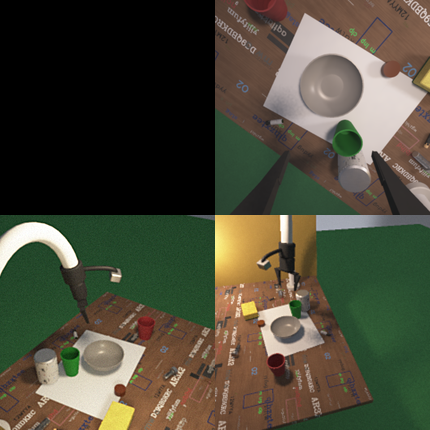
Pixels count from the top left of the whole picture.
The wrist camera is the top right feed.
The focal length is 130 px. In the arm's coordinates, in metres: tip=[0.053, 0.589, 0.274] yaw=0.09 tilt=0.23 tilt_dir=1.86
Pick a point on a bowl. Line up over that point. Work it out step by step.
Bowl: pixel (332, 85)
Going straight down, the gripper lands at: (334, 106)
Offset right in the image ~ -0.005 m
Offset up in the image ~ 0.054 m
Image right, in the arm's axes = (cos(yaw), sin(yaw)) = (cos(0.09), sin(0.09)) = (0.996, 0.090)
Image up, in the arm's axes = (-sin(yaw), cos(yaw)) = (-0.090, 0.996)
Move = offset right * image right + offset up * image up = -0.005 * (0.996, 0.090) + 0.054 * (-0.090, 0.996) = (-0.010, 0.053) m
Target = tip + move = (0.053, 0.589) + (-0.010, 0.053) = (0.043, 0.642) m
Distance to move = sqrt((-0.010)**2 + 0.053**2) = 0.054 m
Lined up before the move (within 0.02 m)? 0.054 >= 0.02, so no
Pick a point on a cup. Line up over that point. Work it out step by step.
Cup: pixel (346, 139)
Going straight down, the gripper lands at: (334, 106)
Offset right in the image ~ 0.036 m
Offset up in the image ~ -0.091 m
Image right, in the arm's axes = (cos(yaw), sin(yaw)) = (cos(0.09), sin(0.09)) = (0.996, 0.090)
Image up, in the arm's axes = (-sin(yaw), cos(yaw)) = (-0.090, 0.996)
Move = offset right * image right + offset up * image up = 0.036 * (0.996, 0.090) + (-0.091) * (-0.090, 0.996) = (0.044, -0.087) m
Target = tip + move = (0.053, 0.589) + (0.044, -0.087) = (0.097, 0.502) m
Distance to move = sqrt(0.044**2 + (-0.087)**2) = 0.097 m
Lined up before the move (within 0.02 m)? 0.097 >= 0.02, so no
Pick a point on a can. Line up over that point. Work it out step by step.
Can: pixel (353, 173)
Going straight down, the gripper lands at: (334, 106)
Offset right in the image ~ 0.046 m
Offset up in the image ~ -0.130 m
Image right, in the arm's axes = (cos(yaw), sin(yaw)) = (cos(0.09), sin(0.09)) = (0.996, 0.090)
Image up, in the arm's axes = (-sin(yaw), cos(yaw)) = (-0.090, 0.996)
Move = offset right * image right + offset up * image up = 0.046 * (0.996, 0.090) + (-0.130) * (-0.090, 0.996) = (0.058, -0.125) m
Target = tip + move = (0.053, 0.589) + (0.058, -0.125) = (0.111, 0.464) m
Distance to move = sqrt(0.058**2 + (-0.125)**2) = 0.138 m
Lined up before the move (within 0.02 m)? 0.138 >= 0.02, so no
